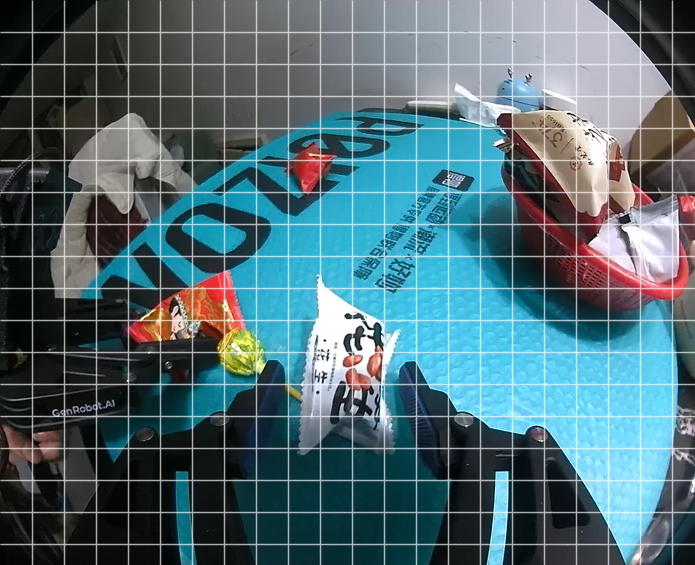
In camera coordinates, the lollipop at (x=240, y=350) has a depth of five inches.
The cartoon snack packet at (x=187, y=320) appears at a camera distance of six inches.
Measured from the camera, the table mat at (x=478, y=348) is five inches away.
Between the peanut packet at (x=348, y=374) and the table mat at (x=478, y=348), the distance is three inches.
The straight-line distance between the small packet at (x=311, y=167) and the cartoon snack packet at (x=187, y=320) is eight inches.
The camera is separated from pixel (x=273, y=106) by twenty-seven inches.
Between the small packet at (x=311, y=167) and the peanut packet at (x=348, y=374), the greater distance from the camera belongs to the small packet.
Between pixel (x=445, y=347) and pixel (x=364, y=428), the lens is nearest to pixel (x=364, y=428).
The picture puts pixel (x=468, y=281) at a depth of six inches.
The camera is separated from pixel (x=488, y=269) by seven inches.
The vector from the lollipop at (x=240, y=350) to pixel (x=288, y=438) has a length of two inches.
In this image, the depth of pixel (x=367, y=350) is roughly four inches.
